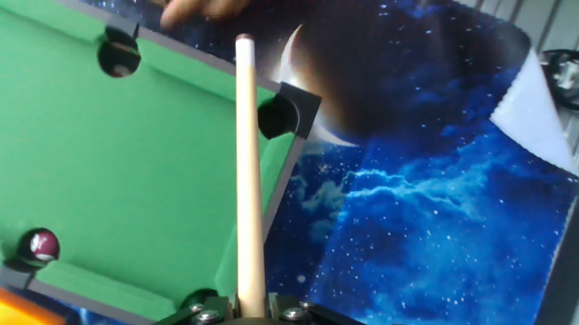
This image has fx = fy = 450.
Prompt: In this image, is the maroon ball at (45, 245) narrower than 1.8 inches? True or false?
Response: true

Prompt: Give the depth of the maroon ball at (45, 245) relative to the camera. Answer in inches. Use a full sentence.
Response: Along the camera's viewing axis, the maroon ball at (45, 245) is 14.7 inches out.

Prompt: In the actual world, the cue at (251, 276) is how far from the maroon ball at (45, 245), in inches? Use a full sentence.
Response: The Euclidean distance from the cue at (251, 276) to the maroon ball at (45, 245) measures 10.7 inches.

